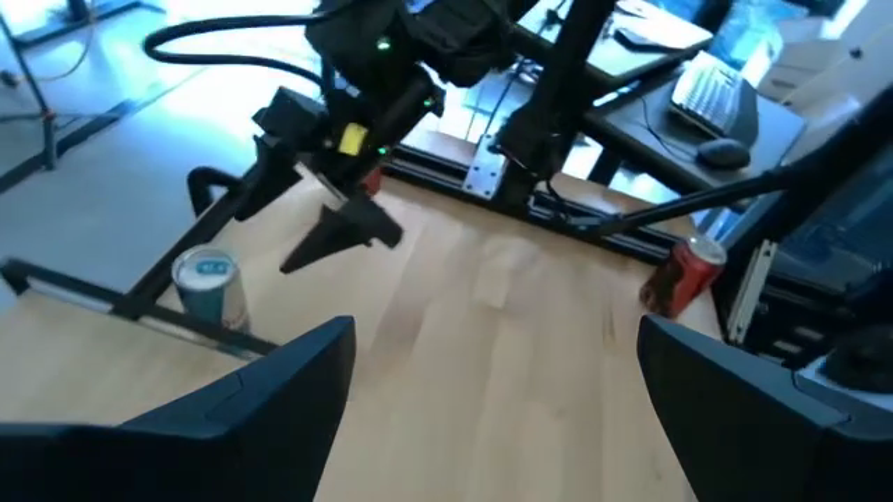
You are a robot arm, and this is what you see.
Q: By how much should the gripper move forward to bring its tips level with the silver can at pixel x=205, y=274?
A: The remaining forward travel before the fingers are even with the silver can at pixel x=205, y=274 is 0.258 m.
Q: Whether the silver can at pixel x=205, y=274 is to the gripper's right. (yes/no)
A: no
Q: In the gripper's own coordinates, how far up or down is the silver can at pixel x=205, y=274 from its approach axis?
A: For the arm to point straight at the silver can at pixel x=205, y=274, its up/down shift in the gripper frame is 0.090 m down.
